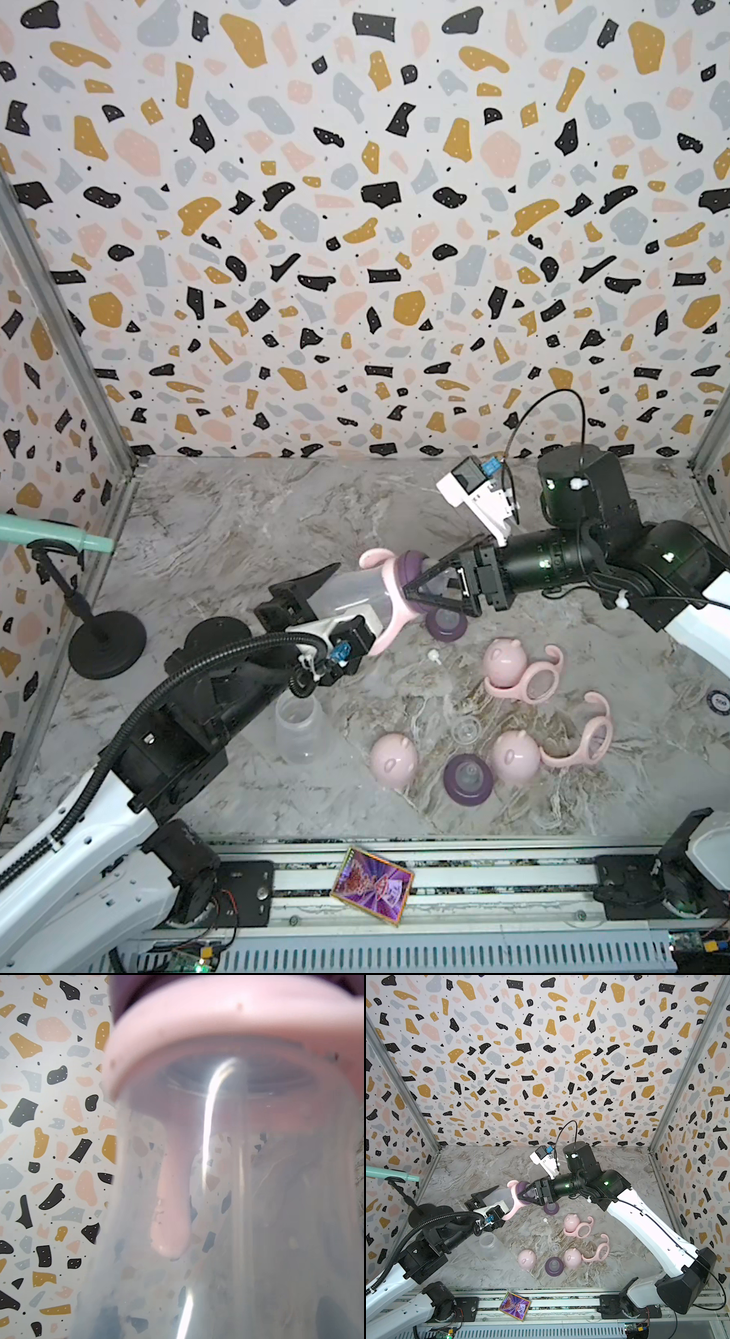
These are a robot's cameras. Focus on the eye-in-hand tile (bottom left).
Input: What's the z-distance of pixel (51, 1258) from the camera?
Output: 55.8 cm.
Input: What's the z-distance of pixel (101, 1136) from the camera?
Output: 60.0 cm.
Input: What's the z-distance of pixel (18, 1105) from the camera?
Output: 55.1 cm.
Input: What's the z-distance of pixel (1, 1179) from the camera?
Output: 53.6 cm.
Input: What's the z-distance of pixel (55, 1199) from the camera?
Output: 56.5 cm.
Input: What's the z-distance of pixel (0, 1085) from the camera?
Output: 54.3 cm.
